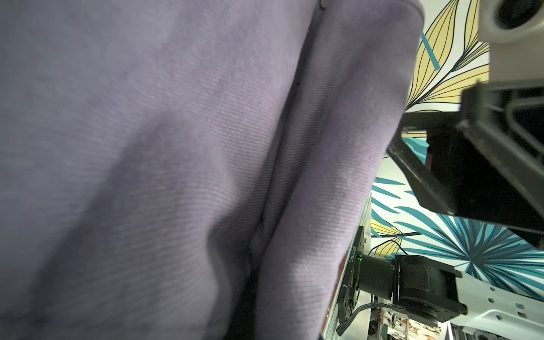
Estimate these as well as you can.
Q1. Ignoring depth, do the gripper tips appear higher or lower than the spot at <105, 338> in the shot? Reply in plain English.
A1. The gripper tips are higher in the shot.

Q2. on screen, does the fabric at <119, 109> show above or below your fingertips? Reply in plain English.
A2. The fabric at <119, 109> appears above the fingertips in the image.

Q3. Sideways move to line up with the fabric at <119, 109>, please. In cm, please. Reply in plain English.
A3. Centering the tool tip on the fabric at <119, 109> calls for a sideways translation of 3.7 centimeters to the left.

